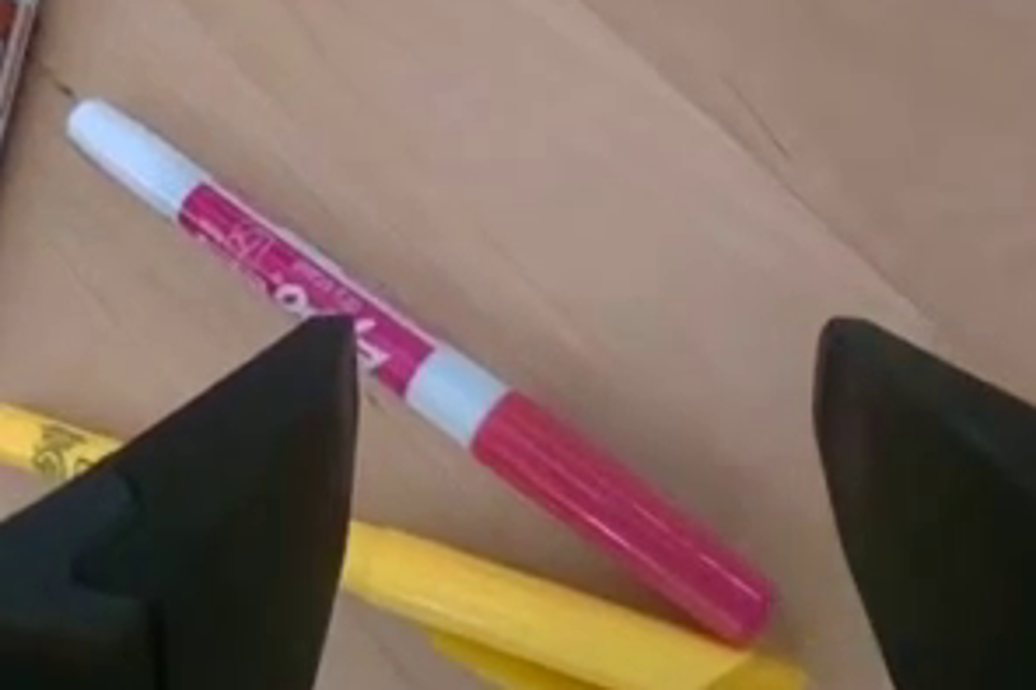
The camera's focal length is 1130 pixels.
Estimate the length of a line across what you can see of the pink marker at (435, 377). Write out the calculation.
Real span ≈ 13.7 cm
Endpoints: (74, 110), (766, 623)
Span in pixels = √((766 - 74)² + (623 - 110)²) = 861 px
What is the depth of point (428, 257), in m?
0.180
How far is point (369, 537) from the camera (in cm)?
17.0
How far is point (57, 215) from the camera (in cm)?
20.0
